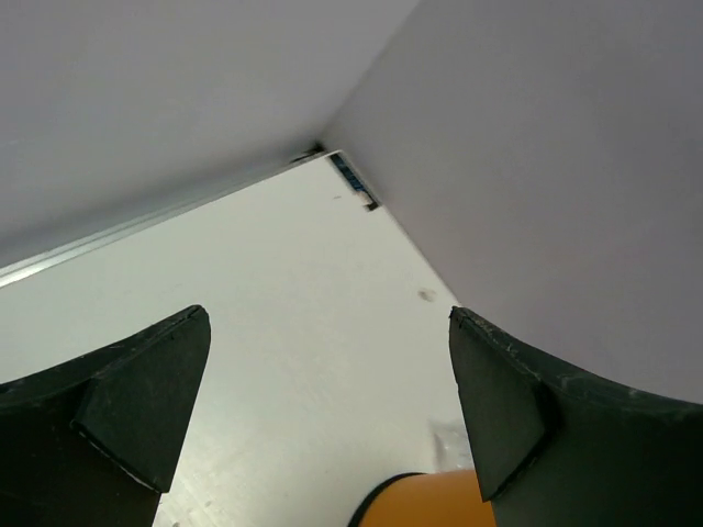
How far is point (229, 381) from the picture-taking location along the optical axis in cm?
43.1

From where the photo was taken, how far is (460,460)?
522 millimetres

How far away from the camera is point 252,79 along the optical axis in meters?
0.425

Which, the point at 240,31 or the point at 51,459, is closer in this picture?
the point at 51,459

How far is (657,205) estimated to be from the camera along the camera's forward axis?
480 millimetres

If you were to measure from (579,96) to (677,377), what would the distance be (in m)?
0.375

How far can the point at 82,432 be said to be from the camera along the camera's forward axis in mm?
79

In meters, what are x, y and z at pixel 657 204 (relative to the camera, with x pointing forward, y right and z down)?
(0.480, 0.354, -0.071)

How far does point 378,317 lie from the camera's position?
1.900 feet

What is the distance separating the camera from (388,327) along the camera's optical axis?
1.901 feet

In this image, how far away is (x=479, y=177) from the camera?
584 mm

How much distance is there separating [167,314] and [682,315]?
588 mm

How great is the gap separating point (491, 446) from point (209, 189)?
501mm

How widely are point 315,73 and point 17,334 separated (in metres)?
0.400

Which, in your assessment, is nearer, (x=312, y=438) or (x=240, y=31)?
(x=240, y=31)

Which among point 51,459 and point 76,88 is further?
point 76,88

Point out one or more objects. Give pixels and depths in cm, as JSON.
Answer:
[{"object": "blue tag", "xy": [354, 181], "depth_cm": 67.9}]

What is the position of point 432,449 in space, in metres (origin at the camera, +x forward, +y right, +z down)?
(0.530, 0.110, 0.225)
